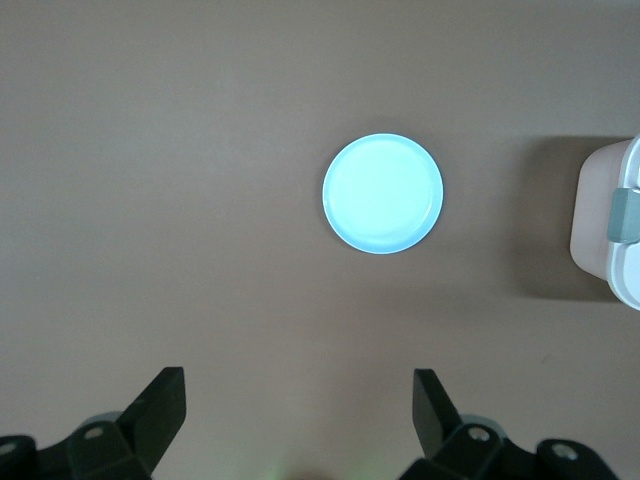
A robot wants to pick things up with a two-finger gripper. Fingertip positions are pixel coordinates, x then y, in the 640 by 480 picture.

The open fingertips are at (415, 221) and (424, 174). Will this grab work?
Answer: No

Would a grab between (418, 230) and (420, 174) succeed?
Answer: No

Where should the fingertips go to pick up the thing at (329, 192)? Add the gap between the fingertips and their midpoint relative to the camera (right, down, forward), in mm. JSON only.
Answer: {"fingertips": [[396, 201], [443, 194]], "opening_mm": 75, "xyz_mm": [153, -73, 614]}

